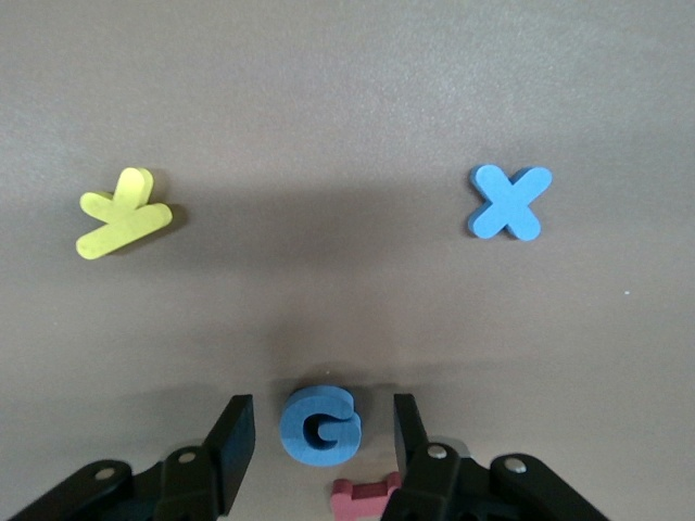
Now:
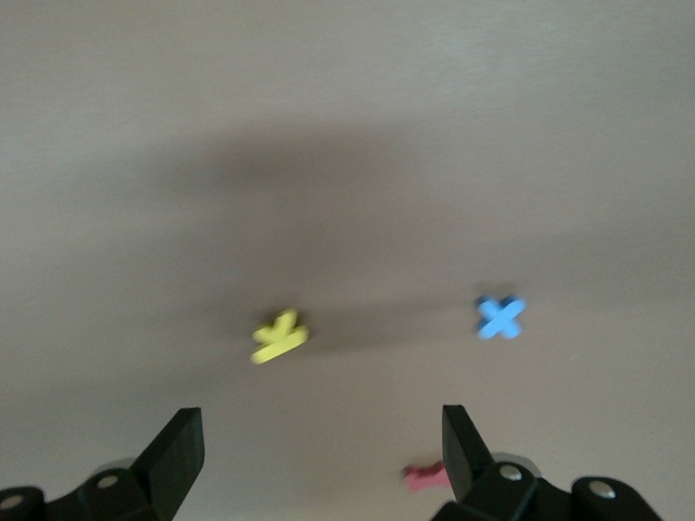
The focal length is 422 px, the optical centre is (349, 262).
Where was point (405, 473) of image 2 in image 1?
[335, 490]
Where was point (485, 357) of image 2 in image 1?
[478, 283]
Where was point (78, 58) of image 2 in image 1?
out of view
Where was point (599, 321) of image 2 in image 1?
[675, 228]
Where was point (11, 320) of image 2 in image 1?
out of view
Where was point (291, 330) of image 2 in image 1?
[144, 202]
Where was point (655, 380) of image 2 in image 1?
out of view
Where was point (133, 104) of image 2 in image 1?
out of view
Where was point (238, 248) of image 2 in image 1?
[58, 40]
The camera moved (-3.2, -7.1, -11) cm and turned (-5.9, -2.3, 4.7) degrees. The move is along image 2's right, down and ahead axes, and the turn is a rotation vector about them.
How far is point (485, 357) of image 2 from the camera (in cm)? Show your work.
Same point in image 1: (478, 283)
Lens distortion: small
Corrected for the turn = (478, 283) rotated by (5.9, 2.3, -4.7) degrees = (496, 228)
Disparity in y = 228 - 357 = -129 px
Pixels from centre = 228 - 262 = -34 px
Depth = (focal length * move down - pixels from centre * move ahead) / disparity = (422 * (-7.1) - (-34) * (-11)) / (-129) = (-2996.2 - 374) / (-129) = -3370.2 / (-129) = 26.1 cm
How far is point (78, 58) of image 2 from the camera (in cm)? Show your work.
Same point in image 1: out of view, so can't triangulate
Depth: about 21.2 cm
